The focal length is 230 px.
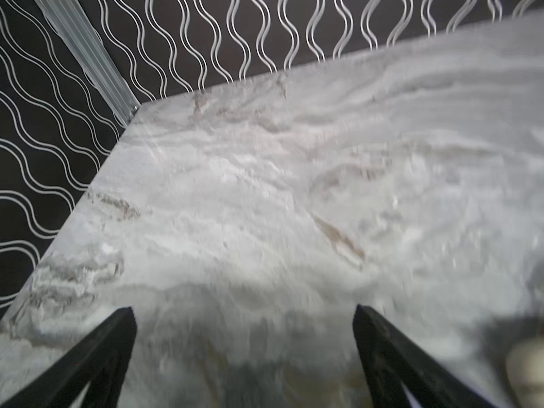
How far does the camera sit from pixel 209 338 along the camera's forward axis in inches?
5.91

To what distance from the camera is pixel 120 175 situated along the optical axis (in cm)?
27.3

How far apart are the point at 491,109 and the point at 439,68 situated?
8.7 cm

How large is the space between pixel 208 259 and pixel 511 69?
1.156 ft

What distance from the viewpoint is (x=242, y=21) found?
0.348 meters

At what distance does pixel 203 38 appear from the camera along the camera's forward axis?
0.361 m

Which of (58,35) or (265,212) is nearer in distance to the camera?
(265,212)

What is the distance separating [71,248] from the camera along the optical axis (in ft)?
0.704

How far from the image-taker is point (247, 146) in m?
0.262

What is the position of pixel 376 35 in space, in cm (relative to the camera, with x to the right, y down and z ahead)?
(16.4, -25.2, 37.1)

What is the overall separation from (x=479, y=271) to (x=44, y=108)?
491mm

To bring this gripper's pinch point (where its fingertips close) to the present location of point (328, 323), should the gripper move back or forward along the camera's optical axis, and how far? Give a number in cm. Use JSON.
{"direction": "forward", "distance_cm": 5.1}

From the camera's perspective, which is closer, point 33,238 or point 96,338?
point 96,338

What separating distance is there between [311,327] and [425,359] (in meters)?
0.083

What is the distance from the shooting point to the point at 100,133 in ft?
1.227

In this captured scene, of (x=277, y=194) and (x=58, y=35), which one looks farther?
(x=58, y=35)

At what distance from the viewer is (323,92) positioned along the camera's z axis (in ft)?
0.988

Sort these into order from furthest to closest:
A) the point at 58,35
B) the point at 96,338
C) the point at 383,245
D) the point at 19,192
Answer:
the point at 58,35 > the point at 19,192 > the point at 383,245 > the point at 96,338

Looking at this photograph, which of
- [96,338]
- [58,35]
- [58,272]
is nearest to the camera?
[96,338]

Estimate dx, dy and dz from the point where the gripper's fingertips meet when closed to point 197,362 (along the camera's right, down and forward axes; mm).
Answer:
(-35, 47, 47)

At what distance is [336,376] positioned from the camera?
0.434 feet

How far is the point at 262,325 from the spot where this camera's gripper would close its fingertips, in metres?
0.061

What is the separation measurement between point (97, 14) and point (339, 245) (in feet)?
1.607

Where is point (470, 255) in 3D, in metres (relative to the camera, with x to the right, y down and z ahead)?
(0.121, 0.029, 0.159)

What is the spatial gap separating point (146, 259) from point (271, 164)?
0.481 ft

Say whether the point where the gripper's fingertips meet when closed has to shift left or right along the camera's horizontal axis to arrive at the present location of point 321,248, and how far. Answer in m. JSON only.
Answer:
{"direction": "right", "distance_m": 0.047}

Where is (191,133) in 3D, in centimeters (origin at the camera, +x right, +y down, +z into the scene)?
(-11.3, -9.3, 30.2)
